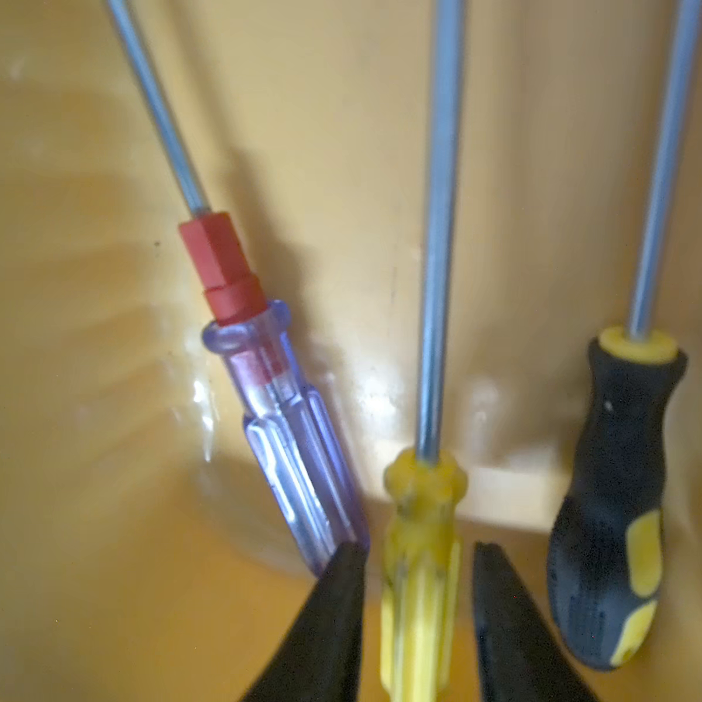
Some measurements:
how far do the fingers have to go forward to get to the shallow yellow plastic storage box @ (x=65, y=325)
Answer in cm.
1.5 cm
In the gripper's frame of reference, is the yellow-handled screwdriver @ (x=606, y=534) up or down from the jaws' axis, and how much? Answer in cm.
Up: 1.3 cm
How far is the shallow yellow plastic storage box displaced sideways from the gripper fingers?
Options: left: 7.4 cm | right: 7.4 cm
left: 7.4 cm
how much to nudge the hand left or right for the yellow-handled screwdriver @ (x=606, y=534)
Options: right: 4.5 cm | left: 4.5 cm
right: 4.5 cm
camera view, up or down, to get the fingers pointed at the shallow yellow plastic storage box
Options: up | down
up
